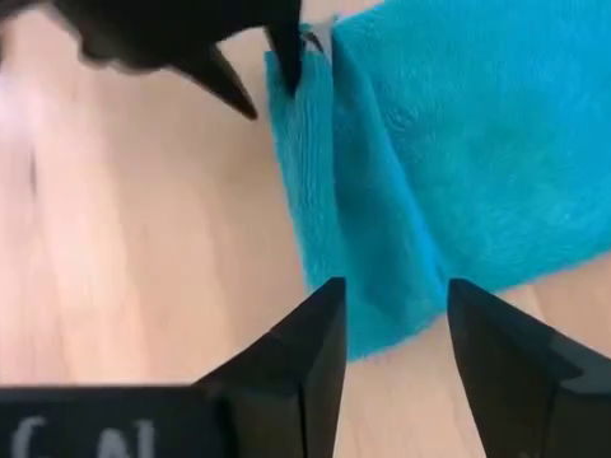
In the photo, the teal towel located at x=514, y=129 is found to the right of the gripper.
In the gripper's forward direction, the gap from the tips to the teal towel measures 3.7 inches.
